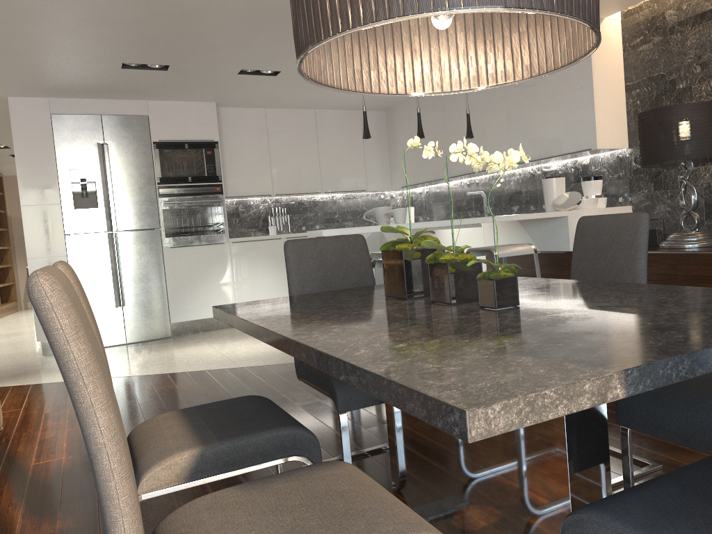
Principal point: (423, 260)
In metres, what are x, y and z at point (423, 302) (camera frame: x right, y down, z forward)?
(0.00, 0.12, 1.75)

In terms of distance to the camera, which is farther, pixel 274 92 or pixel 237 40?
pixel 274 92

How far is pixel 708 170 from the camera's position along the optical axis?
14.5 ft

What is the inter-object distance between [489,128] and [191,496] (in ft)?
15.0

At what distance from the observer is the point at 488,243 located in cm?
566

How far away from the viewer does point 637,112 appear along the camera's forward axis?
490 centimetres

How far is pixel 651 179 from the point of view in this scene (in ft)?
15.9

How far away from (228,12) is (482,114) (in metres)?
2.79

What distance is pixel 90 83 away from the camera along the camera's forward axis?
5.54 m

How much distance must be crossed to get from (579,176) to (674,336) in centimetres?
465

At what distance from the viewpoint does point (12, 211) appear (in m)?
11.4

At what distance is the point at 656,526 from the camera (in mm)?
946

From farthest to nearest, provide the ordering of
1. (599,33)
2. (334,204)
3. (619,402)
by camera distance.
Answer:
(334,204), (619,402), (599,33)

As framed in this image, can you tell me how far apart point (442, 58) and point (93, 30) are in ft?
11.9

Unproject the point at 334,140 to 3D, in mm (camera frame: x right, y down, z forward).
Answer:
(-1113, -1502, 7646)

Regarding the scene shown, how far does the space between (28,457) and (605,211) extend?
4.12m

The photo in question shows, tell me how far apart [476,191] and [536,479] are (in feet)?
18.7

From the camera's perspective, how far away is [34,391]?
4.47 meters

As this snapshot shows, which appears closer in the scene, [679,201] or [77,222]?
[679,201]

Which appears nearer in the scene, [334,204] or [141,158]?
[141,158]

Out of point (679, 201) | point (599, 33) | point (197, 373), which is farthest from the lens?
point (197, 373)

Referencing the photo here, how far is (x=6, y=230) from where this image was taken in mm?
10916

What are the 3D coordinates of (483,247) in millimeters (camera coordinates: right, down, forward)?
(394, -85, 3996)
